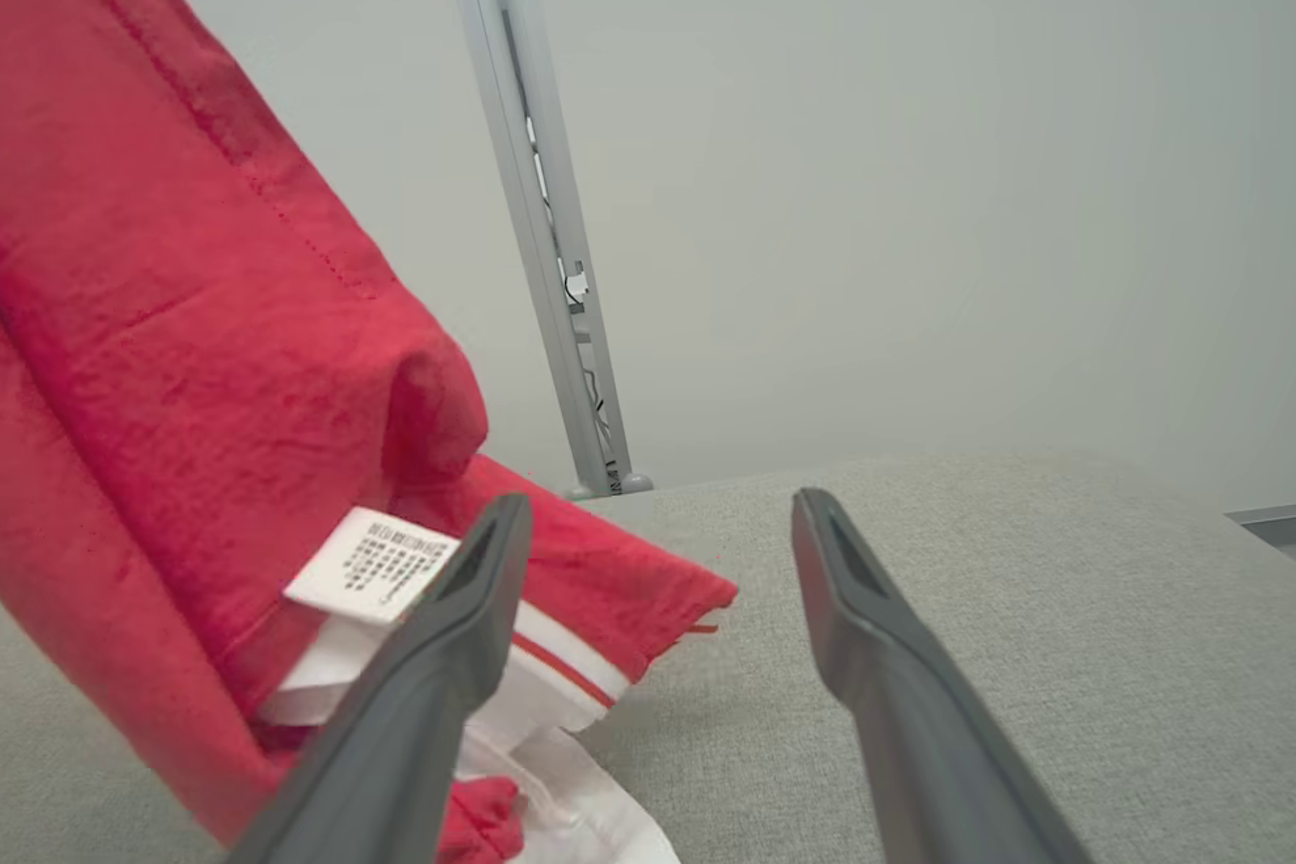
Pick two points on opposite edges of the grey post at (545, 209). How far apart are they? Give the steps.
Physical size ≈ 7.3 cm
Endpoints: (512, 217), (579, 202)
Size in the image = √((579 - 512)² + (217 - 202)²) = 69 px
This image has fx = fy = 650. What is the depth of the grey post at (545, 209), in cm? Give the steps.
Distance = focal length · physical size / size in the image = 650 · 7.3 / 69 = 68.8 cm
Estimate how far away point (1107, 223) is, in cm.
68.2
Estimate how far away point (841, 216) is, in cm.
68.8
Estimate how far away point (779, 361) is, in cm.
74.8
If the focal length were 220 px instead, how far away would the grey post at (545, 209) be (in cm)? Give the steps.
Distance = focal length · physical size / size in the image = 220 · 7.3 / 69 = 23.3 cm
